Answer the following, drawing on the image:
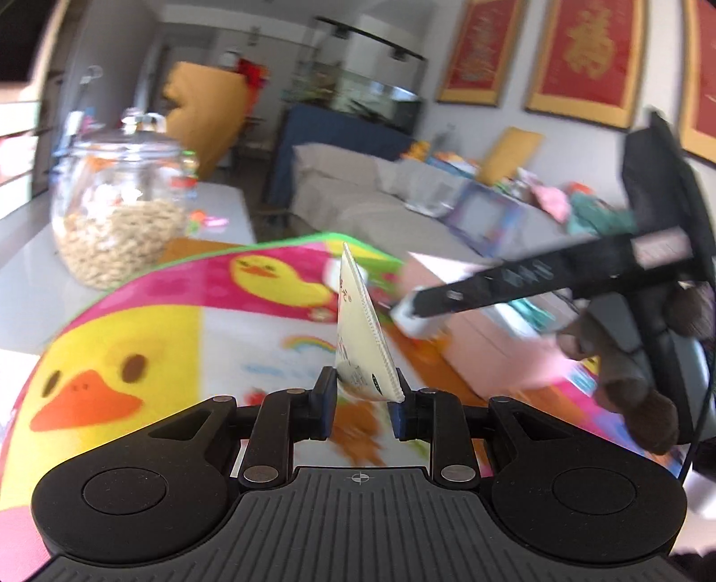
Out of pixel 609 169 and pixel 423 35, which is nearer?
pixel 609 169

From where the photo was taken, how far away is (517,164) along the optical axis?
1.441 m

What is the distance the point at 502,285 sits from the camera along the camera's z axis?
0.155 m

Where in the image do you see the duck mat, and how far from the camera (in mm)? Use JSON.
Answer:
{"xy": [148, 323], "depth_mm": 248}

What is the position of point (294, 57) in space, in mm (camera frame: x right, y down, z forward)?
(-1000, -3667, 4186)

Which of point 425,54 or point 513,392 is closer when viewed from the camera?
point 513,392

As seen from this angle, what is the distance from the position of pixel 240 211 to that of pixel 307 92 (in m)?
1.500

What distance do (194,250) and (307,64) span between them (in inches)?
83.69

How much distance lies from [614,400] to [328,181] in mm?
1958

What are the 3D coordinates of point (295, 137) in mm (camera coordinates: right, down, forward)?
(-431, -1056, 2055)

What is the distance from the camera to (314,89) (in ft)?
6.691

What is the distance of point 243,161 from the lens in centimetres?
372.0

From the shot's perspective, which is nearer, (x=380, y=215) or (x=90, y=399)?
(x=90, y=399)

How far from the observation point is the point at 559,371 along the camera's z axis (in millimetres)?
357

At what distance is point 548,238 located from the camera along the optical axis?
1.156 meters

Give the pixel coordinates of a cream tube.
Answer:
(360,327)

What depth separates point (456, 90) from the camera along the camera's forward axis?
78.62 inches

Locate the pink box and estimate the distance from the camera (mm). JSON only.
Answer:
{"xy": [492, 349], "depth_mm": 295}

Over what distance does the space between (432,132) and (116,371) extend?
2.512 m

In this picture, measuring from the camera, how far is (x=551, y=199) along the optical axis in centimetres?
115.1
